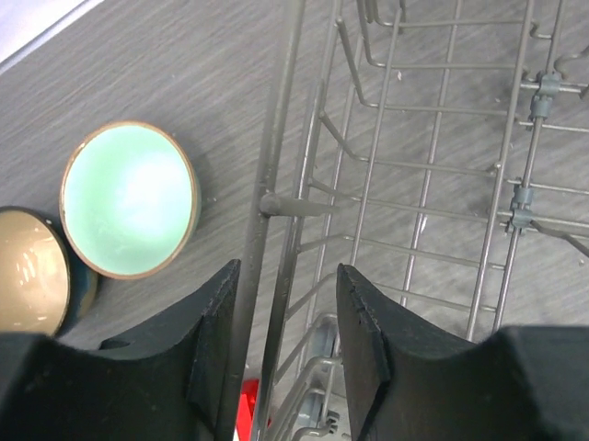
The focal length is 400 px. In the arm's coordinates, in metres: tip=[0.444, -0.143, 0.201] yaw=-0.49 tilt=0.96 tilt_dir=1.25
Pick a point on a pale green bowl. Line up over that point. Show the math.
Pale green bowl: at (130, 199)
Where the gripper would land: (346, 260)
Gap right in the picture ≈ -0.173 m
Gap up in the picture ≈ 0.050 m
Picture right, in the arm's axes = (cos(yaw), sin(yaw)) = (cos(-0.49), sin(-0.49)) = (0.882, -0.471)
Picture up, in the arm's axes = (-sin(yaw), cos(yaw)) = (0.471, 0.882)
Move = gap right × picture right + gap up × picture up = -0.173 × (0.882, -0.471) + 0.050 × (0.471, 0.882) = (-0.129, 0.126) m
Goal = tip + move = (0.444, -0.143) + (-0.129, 0.126) = (0.315, -0.017) m
Distance to move = √((-0.129)² + 0.126²) = 0.180 m
Lined up to begin with (within 0.02 m)? 0.180 ≥ 0.02, so no
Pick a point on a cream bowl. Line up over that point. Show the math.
Cream bowl: at (9, 270)
Where the gripper would land: (346, 260)
Gap right in the picture ≈ -0.290 m
Gap up in the picture ≈ -0.009 m
Picture right, in the arm's axes = (cos(yaw), sin(yaw)) = (cos(-0.49), sin(-0.49)) = (0.882, -0.471)
Picture up, in the arm's axes = (-sin(yaw), cos(yaw)) = (0.471, 0.882)
Move = gap right × picture right + gap up × picture up = -0.290 × (0.882, -0.471) + (-0.009) × (0.471, 0.882) = (-0.260, 0.129) m
Goal = tip + move = (0.444, -0.143) + (-0.260, 0.129) = (0.184, -0.014) m
Distance to move = √((-0.260)² + 0.129²) = 0.290 m
Lined up to begin with (within 0.02 m)? 0.290 ≥ 0.02, so no
